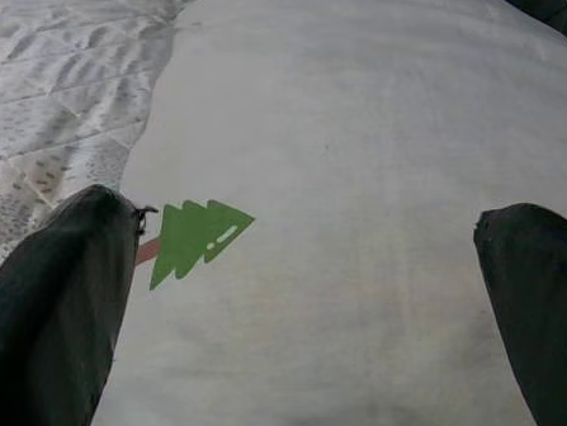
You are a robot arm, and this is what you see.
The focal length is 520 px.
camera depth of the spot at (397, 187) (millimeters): 185
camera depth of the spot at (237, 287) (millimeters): 178
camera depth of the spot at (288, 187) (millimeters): 199
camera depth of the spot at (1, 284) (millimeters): 64
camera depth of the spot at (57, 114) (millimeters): 512
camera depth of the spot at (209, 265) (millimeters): 189
